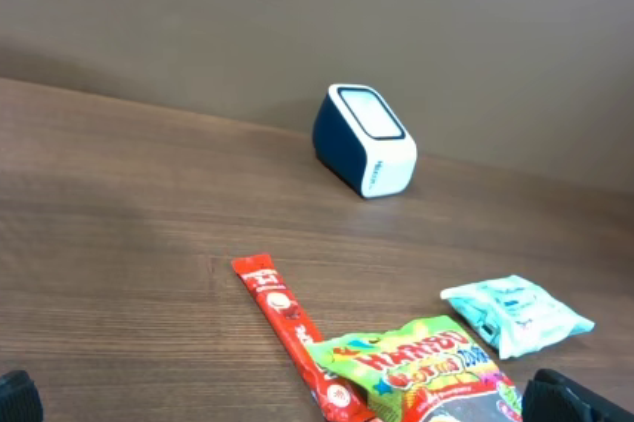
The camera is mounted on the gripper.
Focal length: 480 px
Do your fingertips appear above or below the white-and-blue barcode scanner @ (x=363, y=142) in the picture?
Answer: Below.
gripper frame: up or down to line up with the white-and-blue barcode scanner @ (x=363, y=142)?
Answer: down
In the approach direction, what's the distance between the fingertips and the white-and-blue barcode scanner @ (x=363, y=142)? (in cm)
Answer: 43.5
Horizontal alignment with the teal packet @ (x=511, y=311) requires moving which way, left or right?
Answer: right
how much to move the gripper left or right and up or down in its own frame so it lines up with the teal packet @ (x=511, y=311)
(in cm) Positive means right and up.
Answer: [18.6, -16.4]
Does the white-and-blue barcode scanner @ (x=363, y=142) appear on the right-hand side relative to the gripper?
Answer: Yep.
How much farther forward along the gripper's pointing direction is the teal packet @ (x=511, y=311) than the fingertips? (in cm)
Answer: 25.3
